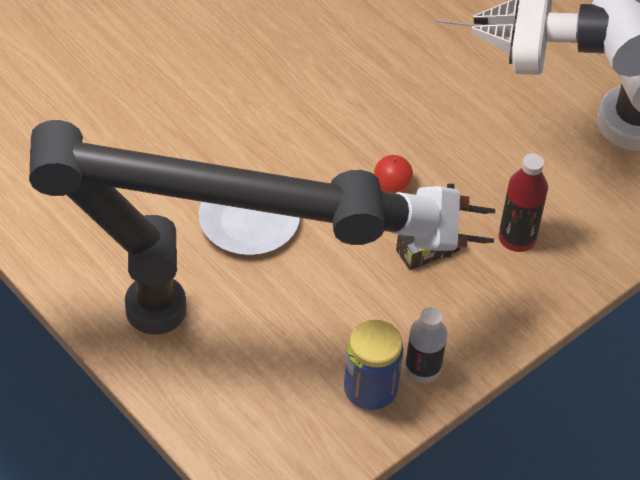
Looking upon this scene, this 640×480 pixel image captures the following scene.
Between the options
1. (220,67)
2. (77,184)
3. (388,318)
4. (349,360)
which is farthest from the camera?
(220,67)

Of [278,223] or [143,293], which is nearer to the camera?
[143,293]

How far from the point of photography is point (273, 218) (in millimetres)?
2640

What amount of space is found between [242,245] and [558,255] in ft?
1.562

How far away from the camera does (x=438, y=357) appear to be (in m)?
2.433

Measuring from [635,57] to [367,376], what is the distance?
1.903 feet

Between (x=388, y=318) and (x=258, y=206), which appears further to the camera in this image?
(x=388, y=318)

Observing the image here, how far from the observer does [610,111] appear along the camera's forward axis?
275.9 centimetres

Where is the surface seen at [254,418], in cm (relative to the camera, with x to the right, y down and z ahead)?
(-9.1, 24.9, 242.8)

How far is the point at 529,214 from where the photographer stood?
2.552 metres

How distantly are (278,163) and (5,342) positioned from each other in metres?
0.883

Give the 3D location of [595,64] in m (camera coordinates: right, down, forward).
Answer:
(0.454, -0.289, 2.868)

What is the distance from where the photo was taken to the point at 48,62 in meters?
2.822

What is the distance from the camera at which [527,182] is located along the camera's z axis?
8.247 feet

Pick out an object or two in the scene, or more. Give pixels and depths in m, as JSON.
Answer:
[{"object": "jar", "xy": [373, 364], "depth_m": 2.352}]

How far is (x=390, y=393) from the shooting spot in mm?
2420

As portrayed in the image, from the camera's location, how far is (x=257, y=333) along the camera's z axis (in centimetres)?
251.6

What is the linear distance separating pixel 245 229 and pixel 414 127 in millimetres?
341
